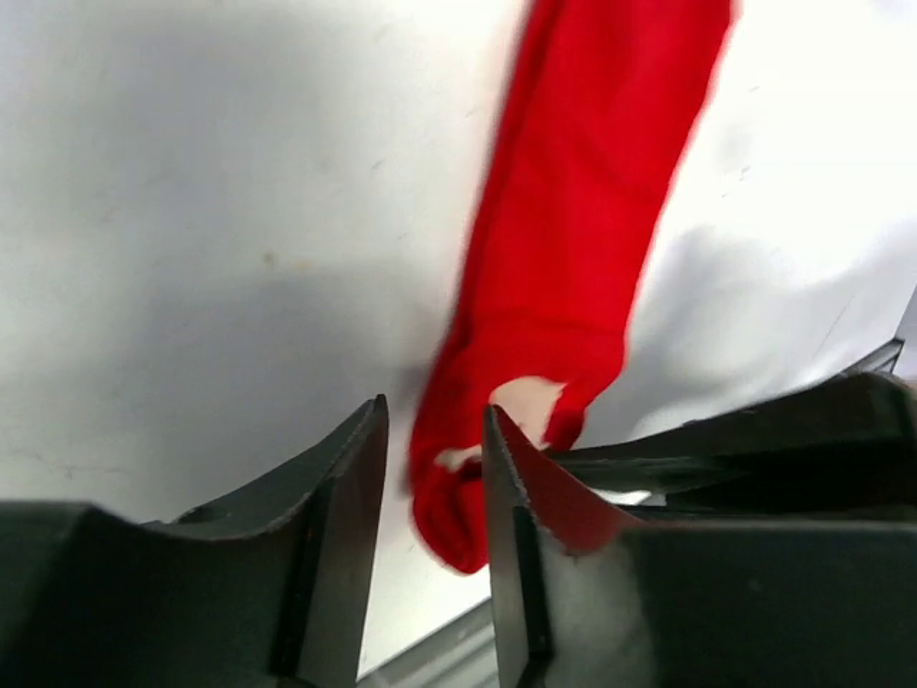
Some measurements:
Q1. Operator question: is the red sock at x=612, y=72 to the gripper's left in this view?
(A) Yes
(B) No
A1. B

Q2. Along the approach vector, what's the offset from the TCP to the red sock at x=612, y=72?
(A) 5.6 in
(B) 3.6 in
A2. B

